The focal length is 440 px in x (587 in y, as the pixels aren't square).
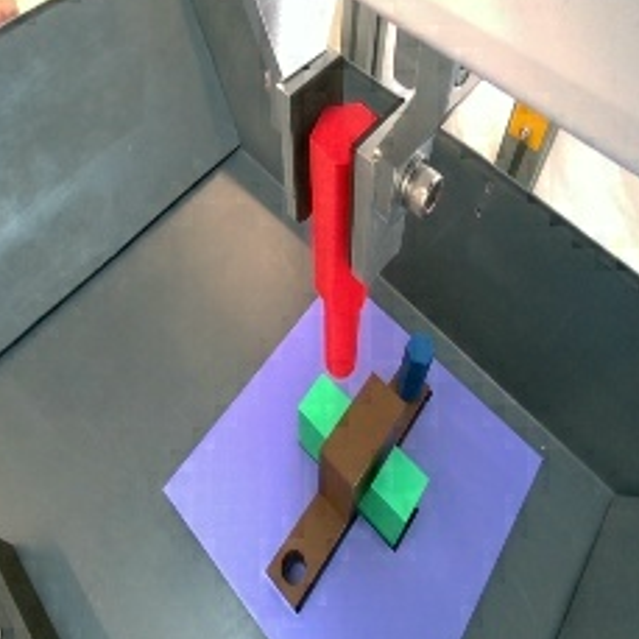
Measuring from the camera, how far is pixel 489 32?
2.57 inches

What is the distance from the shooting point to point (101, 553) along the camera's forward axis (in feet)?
1.274

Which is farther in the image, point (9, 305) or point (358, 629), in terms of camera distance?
point (9, 305)

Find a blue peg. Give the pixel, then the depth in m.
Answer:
[414, 364], 0.343 m

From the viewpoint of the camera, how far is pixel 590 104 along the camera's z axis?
0.197 ft

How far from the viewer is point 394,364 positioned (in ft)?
1.346

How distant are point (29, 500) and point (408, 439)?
0.355 meters

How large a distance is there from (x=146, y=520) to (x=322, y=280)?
1.063 feet

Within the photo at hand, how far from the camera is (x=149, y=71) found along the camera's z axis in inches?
20.81

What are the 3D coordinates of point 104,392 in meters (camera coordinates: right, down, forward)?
(-0.224, 0.057, 0.452)

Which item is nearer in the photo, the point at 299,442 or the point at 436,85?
the point at 436,85

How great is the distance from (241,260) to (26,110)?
0.260 metres

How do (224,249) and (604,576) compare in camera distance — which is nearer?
(604,576)

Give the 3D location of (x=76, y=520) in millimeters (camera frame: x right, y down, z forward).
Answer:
(-224, 139, 399)

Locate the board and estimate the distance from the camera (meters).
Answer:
(459, 506), 0.357 meters

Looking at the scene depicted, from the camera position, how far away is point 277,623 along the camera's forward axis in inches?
12.63

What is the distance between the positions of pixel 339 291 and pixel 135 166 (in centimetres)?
45.4

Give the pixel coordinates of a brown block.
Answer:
(347, 484)

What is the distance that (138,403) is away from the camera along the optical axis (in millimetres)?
448

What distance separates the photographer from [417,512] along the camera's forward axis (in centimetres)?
35.6
